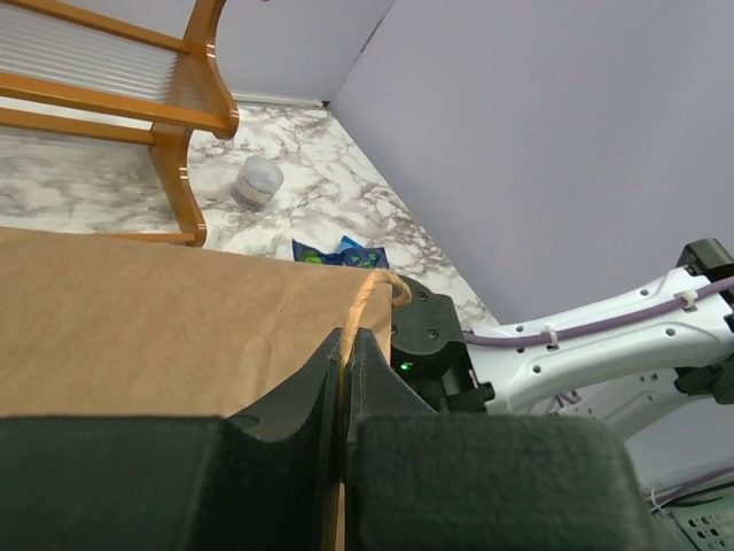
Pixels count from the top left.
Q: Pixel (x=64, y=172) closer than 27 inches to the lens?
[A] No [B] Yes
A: B
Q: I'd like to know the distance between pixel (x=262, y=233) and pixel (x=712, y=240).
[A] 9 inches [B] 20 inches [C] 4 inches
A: B
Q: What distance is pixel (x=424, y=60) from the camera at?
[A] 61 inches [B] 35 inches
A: B
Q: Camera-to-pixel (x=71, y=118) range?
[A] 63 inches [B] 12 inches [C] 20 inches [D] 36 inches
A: C
